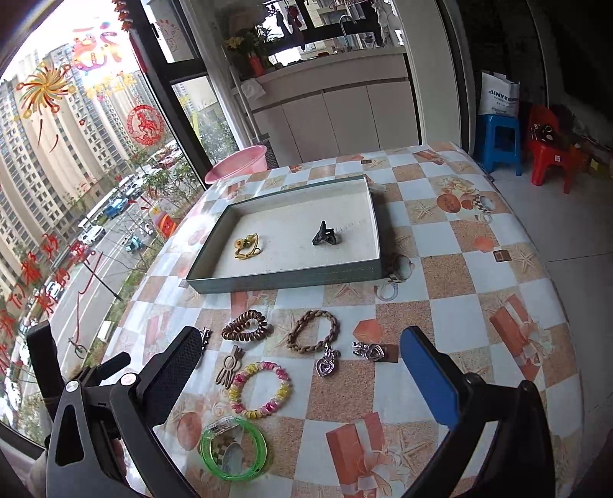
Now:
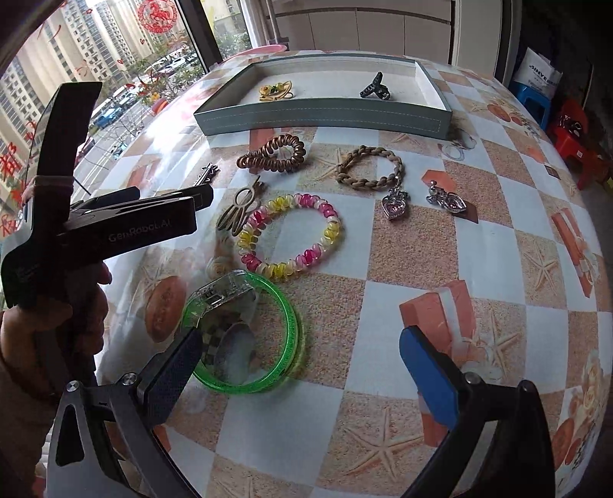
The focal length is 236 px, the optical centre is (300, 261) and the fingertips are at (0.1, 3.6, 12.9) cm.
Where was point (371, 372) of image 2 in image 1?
[309, 471]
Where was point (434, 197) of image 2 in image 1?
[359, 350]
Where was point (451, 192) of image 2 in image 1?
[374, 343]
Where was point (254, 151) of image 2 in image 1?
[233, 322]
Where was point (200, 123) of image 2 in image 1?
[193, 286]
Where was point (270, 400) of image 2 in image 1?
[253, 484]
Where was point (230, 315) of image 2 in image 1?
[228, 438]
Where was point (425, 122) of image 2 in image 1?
[360, 272]
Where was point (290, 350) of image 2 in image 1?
[261, 458]
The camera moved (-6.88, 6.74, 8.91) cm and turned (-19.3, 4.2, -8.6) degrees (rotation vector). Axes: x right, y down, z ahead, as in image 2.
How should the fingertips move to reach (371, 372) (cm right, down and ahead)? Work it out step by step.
In image 1: (309, 471)
Lens distortion: too large to triangulate
Depth by eye ≈ 11.6 cm
Right of the camera ≈ 3.9 cm
Down from the camera ≈ 6.1 cm
From the fingertips = (right, down, depth) − fingertips = (3.9, 6.1, 11.6) − (0.1, 3.6, 12.9) = (3.8, 2.5, -1.3) cm
Between the fingers? no
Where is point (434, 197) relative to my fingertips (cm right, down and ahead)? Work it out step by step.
In image 1: (359, 350)
Lens distortion: too large to triangulate
Depth by eye ≈ 15.5 cm
Right of the camera ≈ 10.3 cm
Down from the camera ≈ -5.0 cm
From the fingertips = (right, down, depth) − fingertips = (10.3, -5.0, 15.5) − (0.1, 3.6, 12.9) = (10.2, -8.6, 2.6) cm
Between the fingers? no
